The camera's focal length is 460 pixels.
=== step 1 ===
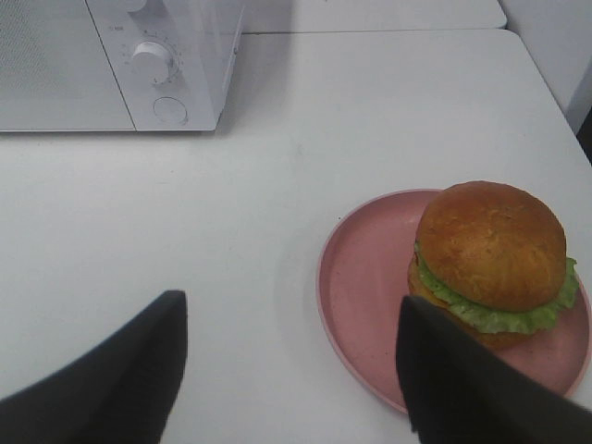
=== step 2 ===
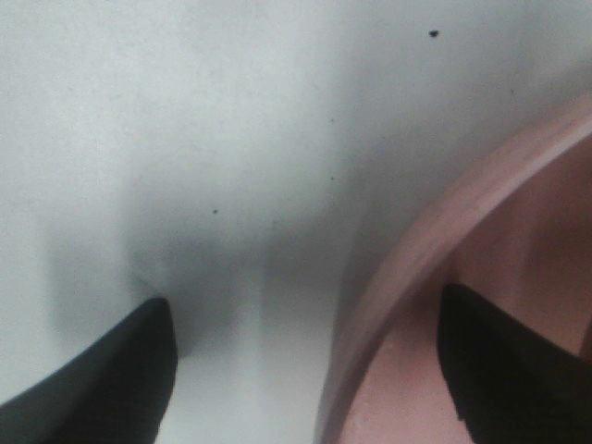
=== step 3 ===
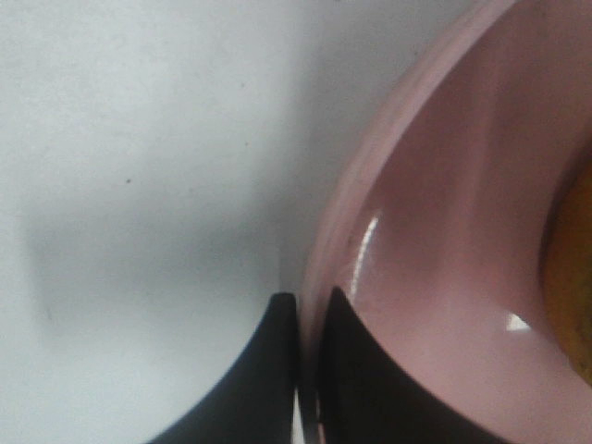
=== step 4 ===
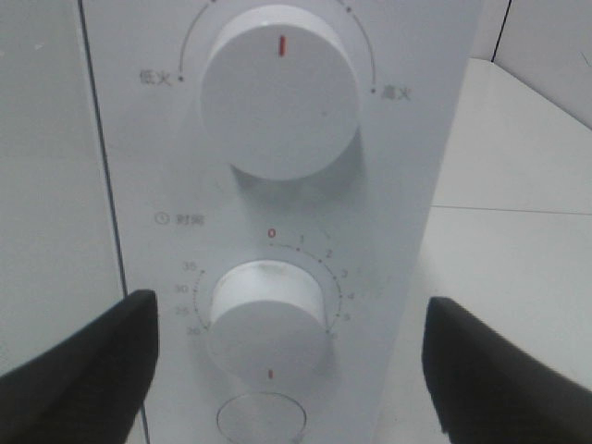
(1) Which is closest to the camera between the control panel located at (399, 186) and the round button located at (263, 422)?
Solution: The control panel.
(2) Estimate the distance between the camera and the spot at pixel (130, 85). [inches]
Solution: About 4.5 inches.
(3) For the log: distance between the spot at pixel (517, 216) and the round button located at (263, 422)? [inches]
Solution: About 13.0 inches.
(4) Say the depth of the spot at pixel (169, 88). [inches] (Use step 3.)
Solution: About 4.1 inches.
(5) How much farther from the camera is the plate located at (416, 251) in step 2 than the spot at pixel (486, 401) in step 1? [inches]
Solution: 1.5 inches.
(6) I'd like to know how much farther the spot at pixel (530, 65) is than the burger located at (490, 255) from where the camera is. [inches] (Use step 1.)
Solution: About 11.2 inches.
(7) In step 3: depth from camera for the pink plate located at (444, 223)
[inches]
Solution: About 5.0 inches.
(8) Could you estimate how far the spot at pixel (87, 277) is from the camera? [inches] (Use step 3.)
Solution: About 4.6 inches.
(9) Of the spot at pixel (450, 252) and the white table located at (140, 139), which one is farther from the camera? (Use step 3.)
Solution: The spot at pixel (450, 252).
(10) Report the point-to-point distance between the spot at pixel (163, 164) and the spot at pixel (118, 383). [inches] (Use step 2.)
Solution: About 1.9 inches.
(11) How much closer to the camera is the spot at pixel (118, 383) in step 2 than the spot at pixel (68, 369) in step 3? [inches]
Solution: 1.3 inches.
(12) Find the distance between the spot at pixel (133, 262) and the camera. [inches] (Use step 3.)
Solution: About 4.6 inches.
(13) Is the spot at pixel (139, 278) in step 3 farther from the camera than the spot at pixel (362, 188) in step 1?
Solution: Nope.
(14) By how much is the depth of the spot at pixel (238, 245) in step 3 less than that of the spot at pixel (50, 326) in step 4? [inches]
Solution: 1.3 inches.
